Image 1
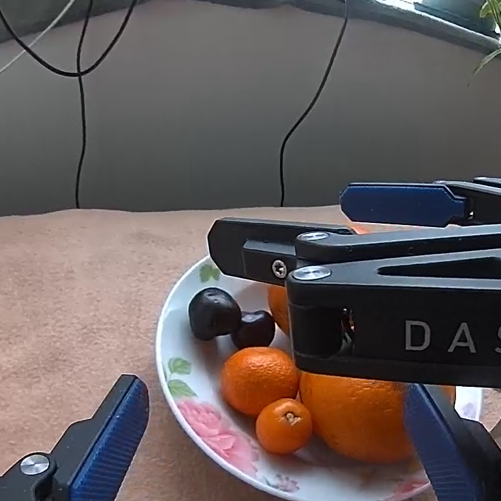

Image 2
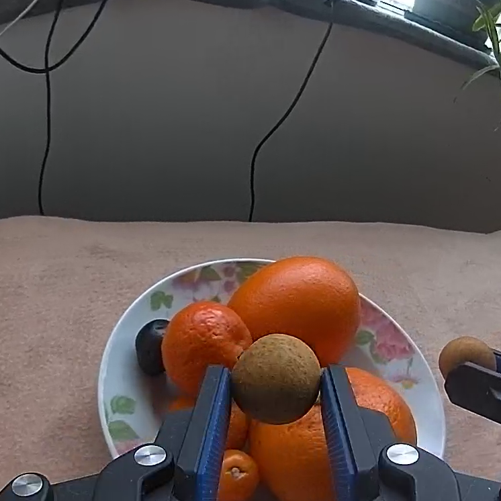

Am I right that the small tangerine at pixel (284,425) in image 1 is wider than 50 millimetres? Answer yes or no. No
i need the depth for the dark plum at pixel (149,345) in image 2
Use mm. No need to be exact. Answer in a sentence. That's 186 millimetres.
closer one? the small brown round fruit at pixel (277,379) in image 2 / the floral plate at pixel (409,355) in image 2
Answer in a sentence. The nearer one is the small brown round fruit.
